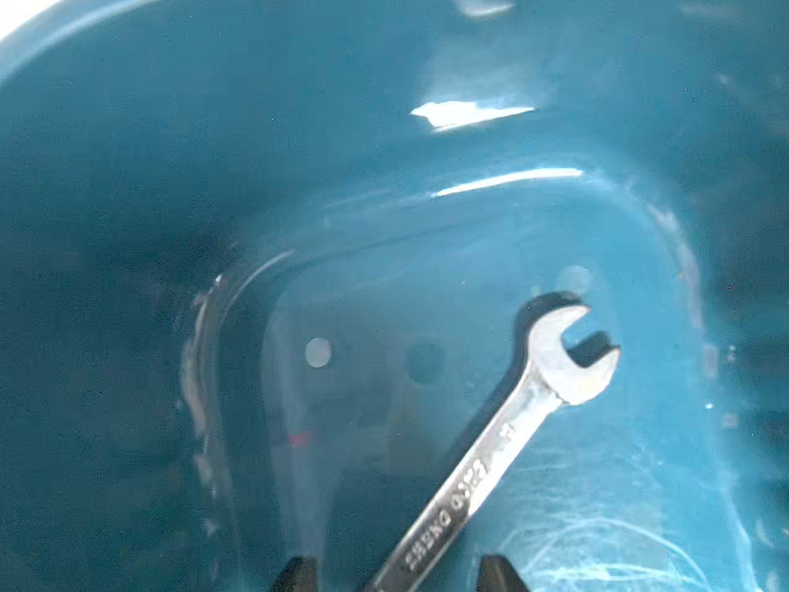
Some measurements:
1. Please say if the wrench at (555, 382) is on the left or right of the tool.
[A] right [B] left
[A] right
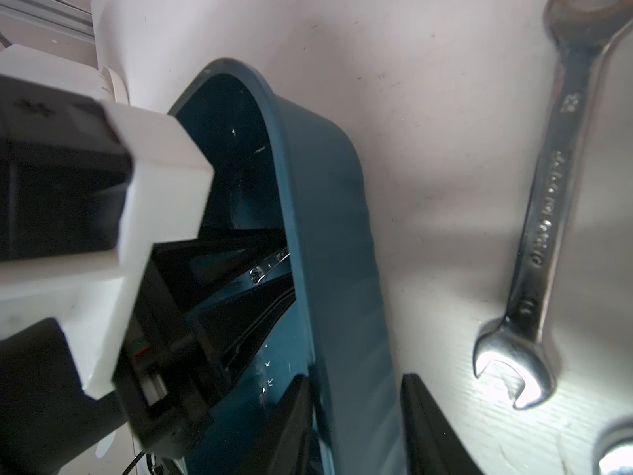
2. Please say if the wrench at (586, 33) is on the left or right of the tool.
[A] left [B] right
[B] right
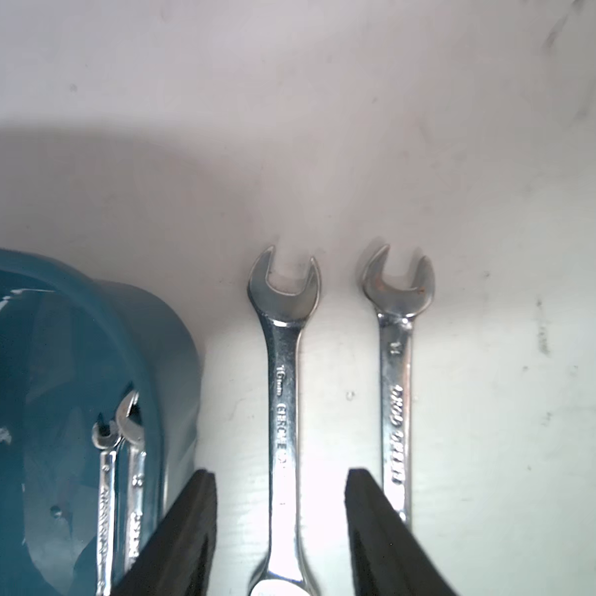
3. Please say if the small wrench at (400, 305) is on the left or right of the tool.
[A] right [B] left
[A] right
